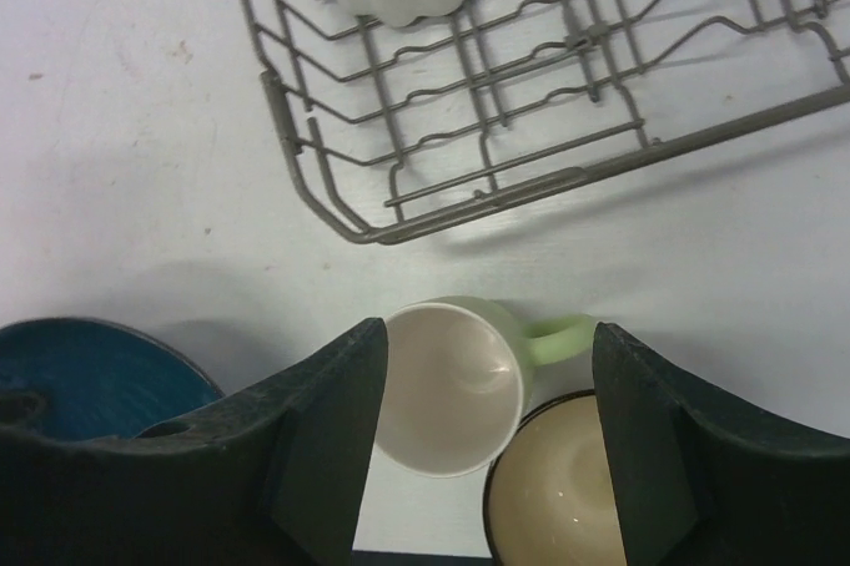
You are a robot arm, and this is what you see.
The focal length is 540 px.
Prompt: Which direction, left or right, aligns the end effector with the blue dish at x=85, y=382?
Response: left

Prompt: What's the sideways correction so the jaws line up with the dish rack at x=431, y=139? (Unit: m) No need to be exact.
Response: left: 0.04 metres

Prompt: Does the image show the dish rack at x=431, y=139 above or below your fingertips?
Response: above

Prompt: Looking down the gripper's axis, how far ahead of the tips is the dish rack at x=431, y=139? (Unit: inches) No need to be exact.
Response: 8 inches

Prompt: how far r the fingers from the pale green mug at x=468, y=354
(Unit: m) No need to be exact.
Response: 0.18 metres

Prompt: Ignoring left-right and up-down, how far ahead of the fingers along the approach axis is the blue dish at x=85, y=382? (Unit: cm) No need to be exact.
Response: 7 centimetres

